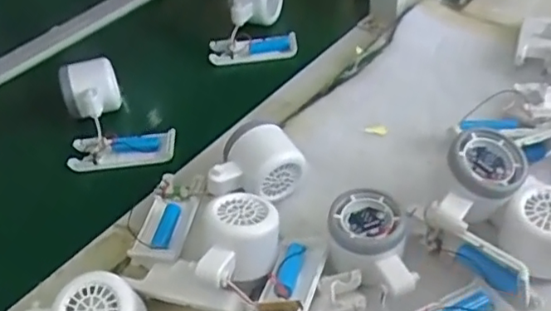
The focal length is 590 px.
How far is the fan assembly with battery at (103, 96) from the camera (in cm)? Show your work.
Edges: (71, 143), (175, 143)
Real size ~ 10.7 cm
Size in pixels = 175 - 71 = 104 px
Depth = focal length * real size / size in pixels = 590 * 10.7 / 104 = 60.7 cm
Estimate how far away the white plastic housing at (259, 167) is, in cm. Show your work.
Edges: (237, 129), (291, 193)
Real size ~ 7.4 cm
Size in pixels = sqrt((291 - 237)**2 + (193 - 129)**2) = 84 px
Depth = focal length * real size / size in pixels = 590 * 7.4 / 84 = 52.0 cm
